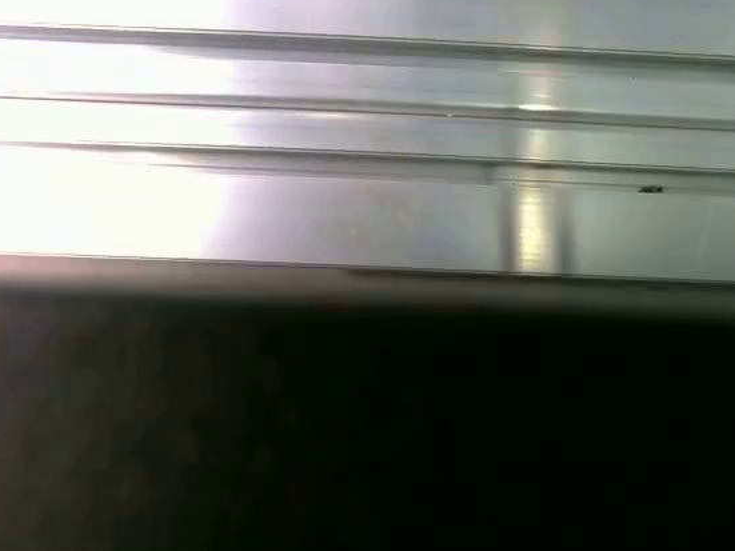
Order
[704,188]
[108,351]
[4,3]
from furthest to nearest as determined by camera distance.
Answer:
[704,188]
[4,3]
[108,351]

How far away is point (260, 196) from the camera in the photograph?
19.2 cm

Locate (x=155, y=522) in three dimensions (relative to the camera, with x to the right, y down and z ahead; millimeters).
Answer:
(-63, 73, 154)

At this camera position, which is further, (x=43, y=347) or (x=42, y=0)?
(x=42, y=0)

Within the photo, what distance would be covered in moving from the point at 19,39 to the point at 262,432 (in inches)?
6.32

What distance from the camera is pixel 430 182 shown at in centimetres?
19.5

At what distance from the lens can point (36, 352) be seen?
15.0 cm

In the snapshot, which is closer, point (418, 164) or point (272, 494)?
point (272, 494)

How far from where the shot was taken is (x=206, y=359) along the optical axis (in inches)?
6.04

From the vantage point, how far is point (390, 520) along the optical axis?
161mm

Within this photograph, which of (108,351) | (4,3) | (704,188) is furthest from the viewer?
(704,188)

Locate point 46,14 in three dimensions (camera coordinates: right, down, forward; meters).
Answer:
(-0.111, -0.091, 0.177)

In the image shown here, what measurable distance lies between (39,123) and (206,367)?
11.2 centimetres

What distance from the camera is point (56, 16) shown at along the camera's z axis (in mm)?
177

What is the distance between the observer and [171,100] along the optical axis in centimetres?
18.5

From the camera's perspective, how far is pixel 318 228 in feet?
0.633

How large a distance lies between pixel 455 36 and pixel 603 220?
0.085 metres

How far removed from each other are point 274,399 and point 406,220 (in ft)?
0.261

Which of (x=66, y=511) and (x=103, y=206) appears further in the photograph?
(x=103, y=206)

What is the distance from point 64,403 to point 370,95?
0.140 m

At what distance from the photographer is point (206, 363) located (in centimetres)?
15.3

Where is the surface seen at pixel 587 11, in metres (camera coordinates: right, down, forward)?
(0.077, -0.093, 0.187)

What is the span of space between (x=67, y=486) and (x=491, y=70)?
0.633 ft
